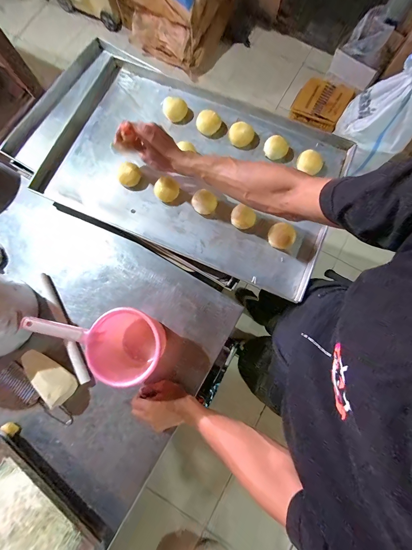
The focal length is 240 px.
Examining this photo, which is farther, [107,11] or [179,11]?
[107,11]

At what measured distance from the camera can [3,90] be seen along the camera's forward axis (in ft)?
5.035

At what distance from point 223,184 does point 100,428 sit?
598mm

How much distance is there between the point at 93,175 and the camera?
648mm

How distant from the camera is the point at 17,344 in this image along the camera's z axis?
571mm

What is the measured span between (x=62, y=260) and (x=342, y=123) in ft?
4.880

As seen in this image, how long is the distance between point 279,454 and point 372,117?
58.50 inches

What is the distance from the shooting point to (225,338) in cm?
57.3

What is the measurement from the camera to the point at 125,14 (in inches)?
70.46

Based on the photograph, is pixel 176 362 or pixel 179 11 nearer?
pixel 176 362

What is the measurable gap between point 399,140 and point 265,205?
1268 millimetres

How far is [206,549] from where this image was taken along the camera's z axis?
3.898 feet

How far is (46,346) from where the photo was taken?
59.9 cm

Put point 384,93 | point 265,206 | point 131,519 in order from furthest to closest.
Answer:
point 131,519
point 384,93
point 265,206

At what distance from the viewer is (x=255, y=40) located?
6.563ft

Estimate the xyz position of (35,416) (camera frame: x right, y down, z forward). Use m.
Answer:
(-0.391, 0.326, 0.560)

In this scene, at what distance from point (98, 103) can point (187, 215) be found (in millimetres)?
421

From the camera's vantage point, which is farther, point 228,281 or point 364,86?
point 364,86

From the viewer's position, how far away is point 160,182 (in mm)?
595

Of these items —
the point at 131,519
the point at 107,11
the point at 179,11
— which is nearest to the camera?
the point at 131,519

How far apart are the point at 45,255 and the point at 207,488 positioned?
1.529 m

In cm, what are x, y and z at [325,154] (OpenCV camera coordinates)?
(32.2, -32.3, 65.4)

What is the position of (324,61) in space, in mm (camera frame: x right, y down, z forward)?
(928, -1675, 1909)
